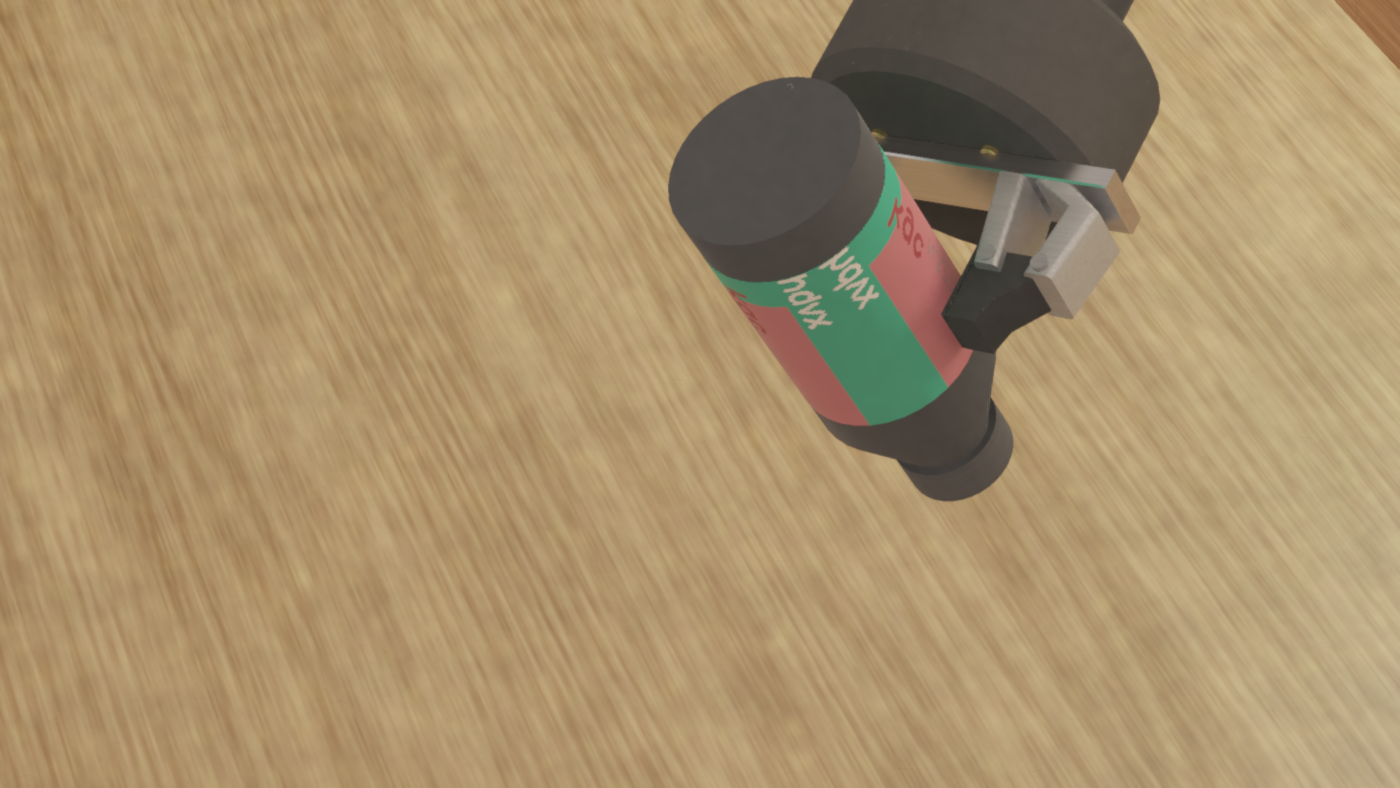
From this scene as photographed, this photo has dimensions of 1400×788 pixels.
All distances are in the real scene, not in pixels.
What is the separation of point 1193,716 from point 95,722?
2.367 ft

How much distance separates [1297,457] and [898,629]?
354 millimetres

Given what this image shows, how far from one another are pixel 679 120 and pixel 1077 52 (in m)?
1.809

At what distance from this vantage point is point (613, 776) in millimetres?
2027

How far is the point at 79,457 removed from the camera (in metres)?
2.242

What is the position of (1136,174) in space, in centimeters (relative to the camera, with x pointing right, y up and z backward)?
(35.3, 17.8, -254.6)

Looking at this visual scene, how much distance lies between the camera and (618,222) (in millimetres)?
2474

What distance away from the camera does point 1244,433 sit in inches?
90.80

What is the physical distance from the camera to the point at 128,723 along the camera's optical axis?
2.047m

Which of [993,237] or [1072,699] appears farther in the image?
[1072,699]

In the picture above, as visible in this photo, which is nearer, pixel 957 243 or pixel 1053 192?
pixel 1053 192

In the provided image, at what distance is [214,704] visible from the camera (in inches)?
81.22

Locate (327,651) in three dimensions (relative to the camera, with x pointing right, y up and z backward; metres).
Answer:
(-0.249, -0.172, -2.103)

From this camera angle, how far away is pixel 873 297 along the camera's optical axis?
2.470ft

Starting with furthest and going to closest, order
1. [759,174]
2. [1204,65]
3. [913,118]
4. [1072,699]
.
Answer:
[1204,65] → [1072,699] → [913,118] → [759,174]

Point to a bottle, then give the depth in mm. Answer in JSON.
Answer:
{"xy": [841, 280], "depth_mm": 745}

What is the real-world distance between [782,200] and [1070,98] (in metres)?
0.089

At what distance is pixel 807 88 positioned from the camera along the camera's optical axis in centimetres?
75.3
